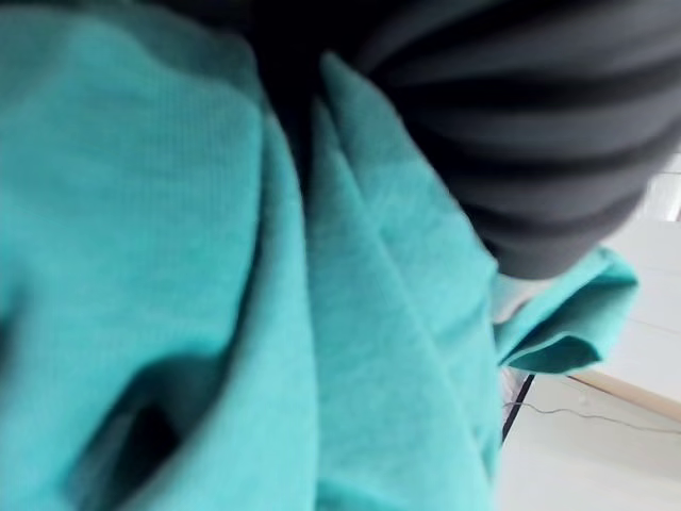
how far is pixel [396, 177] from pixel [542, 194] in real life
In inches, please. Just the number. 1.1
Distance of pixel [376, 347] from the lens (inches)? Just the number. 2.5
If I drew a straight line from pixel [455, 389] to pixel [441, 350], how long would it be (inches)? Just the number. 0.4
